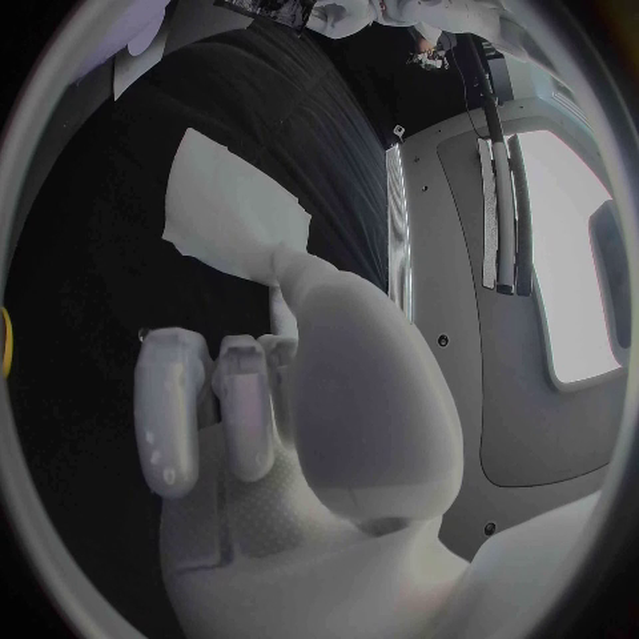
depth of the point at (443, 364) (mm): 1047
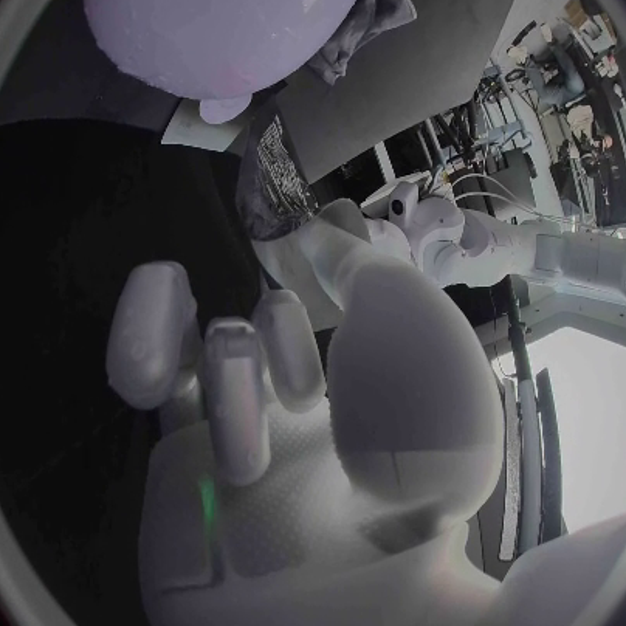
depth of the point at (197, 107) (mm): 207
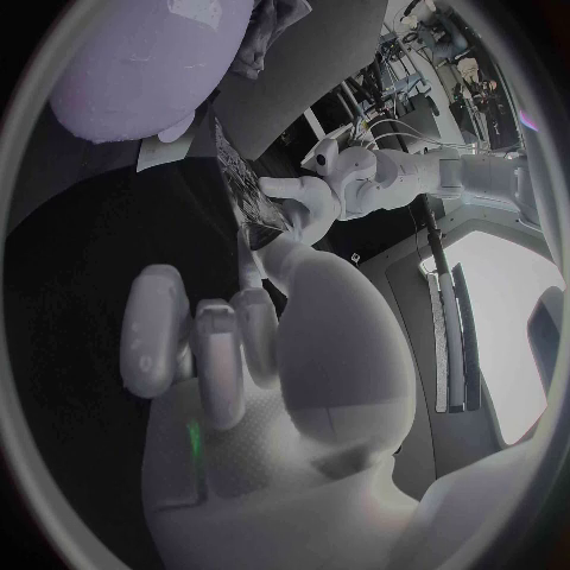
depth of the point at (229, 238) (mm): 834
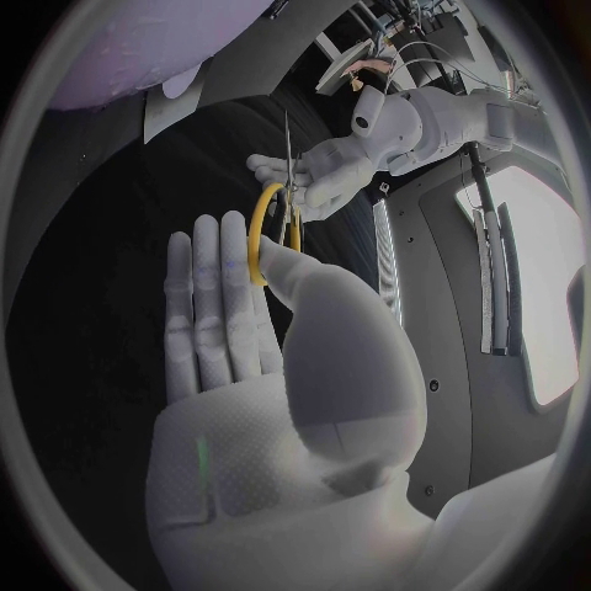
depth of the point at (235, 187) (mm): 667
